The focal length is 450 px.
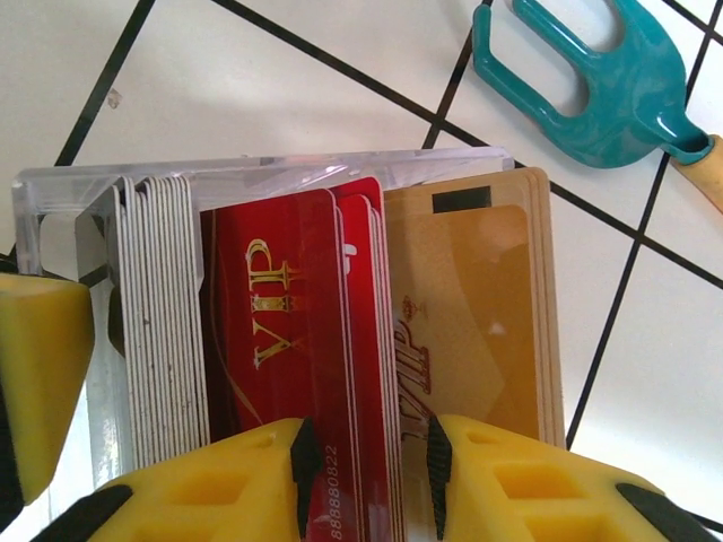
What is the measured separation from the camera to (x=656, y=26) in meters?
0.178

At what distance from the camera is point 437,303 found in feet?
0.313

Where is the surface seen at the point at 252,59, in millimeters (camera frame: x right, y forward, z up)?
(-35, 143, 70)

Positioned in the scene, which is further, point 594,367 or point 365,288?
point 594,367

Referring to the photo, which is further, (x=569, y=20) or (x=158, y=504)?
(x=569, y=20)

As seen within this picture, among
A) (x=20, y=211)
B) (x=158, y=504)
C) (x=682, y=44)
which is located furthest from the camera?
(x=682, y=44)

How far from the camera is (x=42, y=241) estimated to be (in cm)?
12.7

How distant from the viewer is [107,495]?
0.204ft

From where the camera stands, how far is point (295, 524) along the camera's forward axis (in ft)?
0.248

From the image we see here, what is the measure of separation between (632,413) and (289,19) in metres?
0.200

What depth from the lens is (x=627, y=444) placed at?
0.183 metres

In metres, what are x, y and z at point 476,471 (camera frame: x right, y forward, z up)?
(0.017, 0.067, -0.029)

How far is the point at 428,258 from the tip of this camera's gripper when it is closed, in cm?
4.0

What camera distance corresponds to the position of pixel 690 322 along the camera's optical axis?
0.192 meters

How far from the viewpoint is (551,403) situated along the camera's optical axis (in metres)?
0.087

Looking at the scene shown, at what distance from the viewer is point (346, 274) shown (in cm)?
8.6

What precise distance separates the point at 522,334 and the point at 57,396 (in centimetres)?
8.5

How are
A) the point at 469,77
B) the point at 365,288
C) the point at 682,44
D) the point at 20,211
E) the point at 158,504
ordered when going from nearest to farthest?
the point at 158,504
the point at 365,288
the point at 20,211
the point at 469,77
the point at 682,44

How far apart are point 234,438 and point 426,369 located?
42 millimetres

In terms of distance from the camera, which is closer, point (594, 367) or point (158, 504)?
point (158, 504)

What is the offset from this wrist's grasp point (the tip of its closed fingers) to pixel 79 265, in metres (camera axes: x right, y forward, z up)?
(-0.081, 0.032, 0.037)

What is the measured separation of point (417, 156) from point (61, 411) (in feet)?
0.416

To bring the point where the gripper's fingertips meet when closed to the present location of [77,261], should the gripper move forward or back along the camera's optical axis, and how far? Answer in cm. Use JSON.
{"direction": "forward", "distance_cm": 3.2}

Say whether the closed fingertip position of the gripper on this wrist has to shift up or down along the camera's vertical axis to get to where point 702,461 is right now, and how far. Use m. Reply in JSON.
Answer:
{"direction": "down", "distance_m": 0.047}

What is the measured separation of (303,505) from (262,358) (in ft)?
0.097

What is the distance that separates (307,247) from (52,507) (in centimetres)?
11.3

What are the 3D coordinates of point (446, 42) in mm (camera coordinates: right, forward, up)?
(31, 161, 85)
